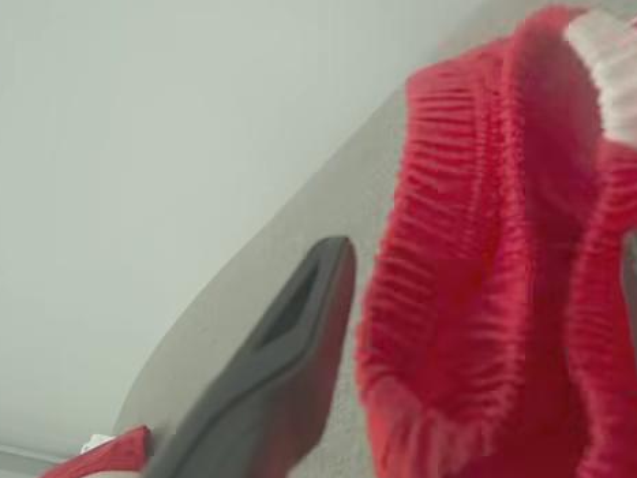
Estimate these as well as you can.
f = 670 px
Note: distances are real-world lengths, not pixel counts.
Question: how far is it the spot at pixel 523,204 to the spot at pixel 119,22
Round it. Tell me briefly.
Answer: Estimated: 53 centimeters.

Question: Is the spot at pixel 438,6 more in the foreground than the spot at pixel 105,463?
Answer: no

Question: The spot at pixel 124,163 — depth? Round it. Tell me briefly.
Answer: Roughly 73 centimeters.

Question: Kindly provide the distance between the spot at pixel 124,163 and the spot at pixel 105,463. Round it. Tell me briefly.
Answer: My estimate is 39 centimeters.

Question: Which is nearer to us in this shot, the spot at pixel 119,22 or the spot at pixel 523,204? Tell me briefly.
Answer: That's the spot at pixel 523,204.

Question: How far back from the lens is the spot at pixel 336,55? Round it. Tell me briefly.
Answer: It's 57 centimeters away.

Question: Camera distance of the spot at pixel 72,120? Round it. Tell me briefly.
Answer: The spot at pixel 72,120 sits about 69 centimeters away.

Question: Between the spot at pixel 72,120 and the spot at pixel 438,6, what's the distance? Round it. Tell me briefly.
Answer: Somewhere around 37 centimeters.

